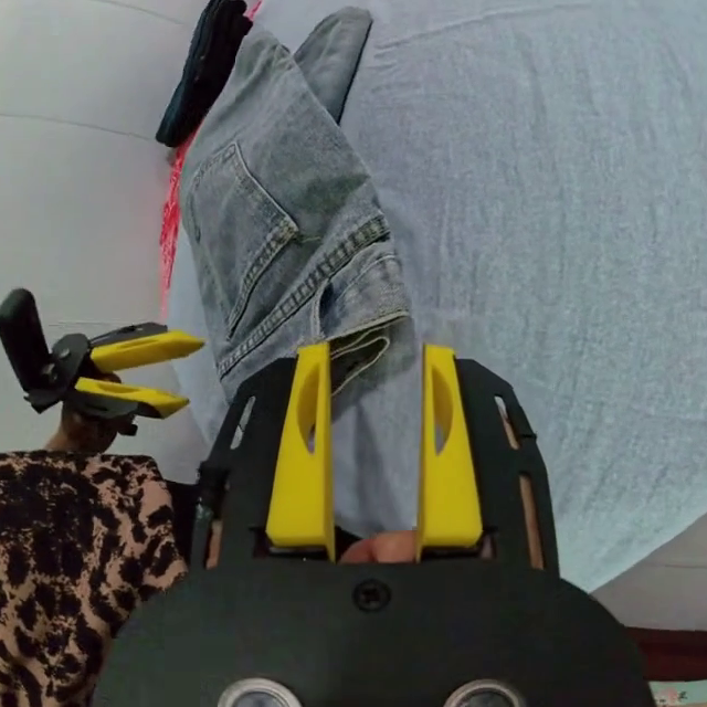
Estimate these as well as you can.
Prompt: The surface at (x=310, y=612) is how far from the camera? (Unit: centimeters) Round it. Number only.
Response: 4

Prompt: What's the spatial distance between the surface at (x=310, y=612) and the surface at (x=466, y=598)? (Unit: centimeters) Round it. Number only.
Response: 3

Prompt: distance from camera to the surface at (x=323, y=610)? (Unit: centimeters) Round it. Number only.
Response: 4

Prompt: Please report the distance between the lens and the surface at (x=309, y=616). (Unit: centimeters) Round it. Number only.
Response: 4

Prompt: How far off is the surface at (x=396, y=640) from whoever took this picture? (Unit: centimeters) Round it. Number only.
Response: 4

